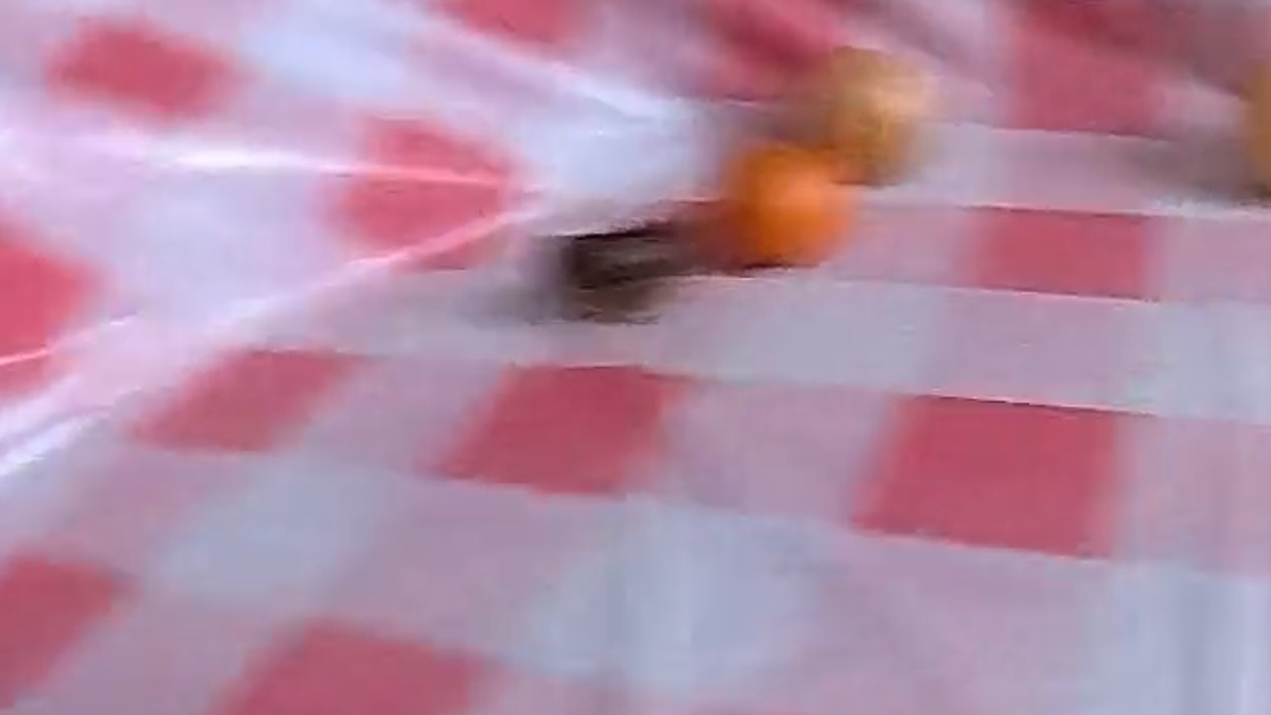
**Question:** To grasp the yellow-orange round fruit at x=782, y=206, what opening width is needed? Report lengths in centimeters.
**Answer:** About 4.2 centimeters across.

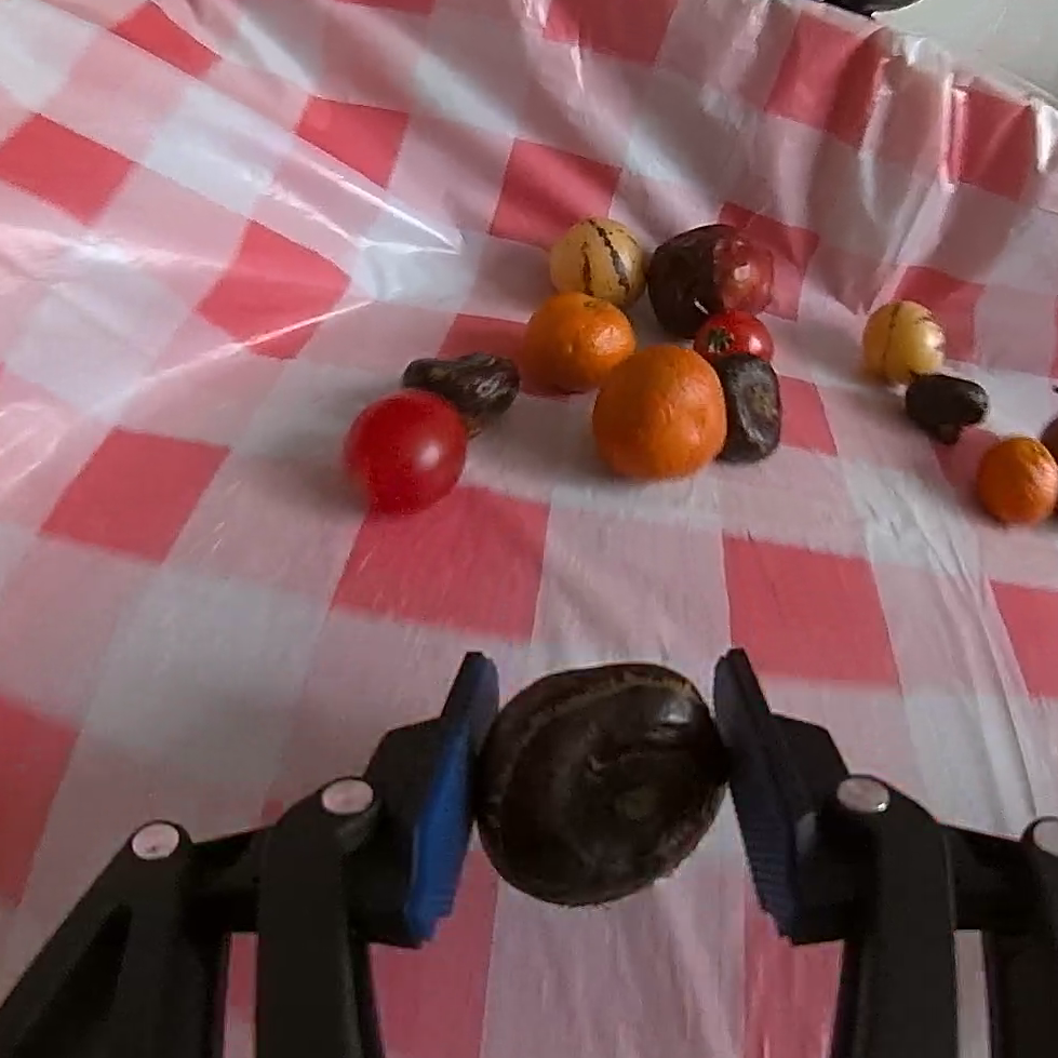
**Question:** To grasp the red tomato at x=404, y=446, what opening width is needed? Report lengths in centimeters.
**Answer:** About 3.5 centimeters across.

